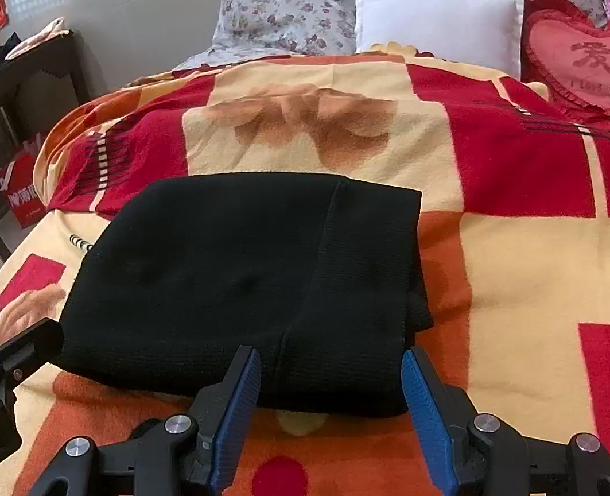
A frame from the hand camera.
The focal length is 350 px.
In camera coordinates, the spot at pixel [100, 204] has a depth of 0.35 m.
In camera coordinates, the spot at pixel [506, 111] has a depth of 0.26 m.
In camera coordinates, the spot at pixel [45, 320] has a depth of 0.13 m.
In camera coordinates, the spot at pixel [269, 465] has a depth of 0.15 m.
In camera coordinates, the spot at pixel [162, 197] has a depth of 0.22 m.
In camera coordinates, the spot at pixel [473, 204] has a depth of 0.25 m.
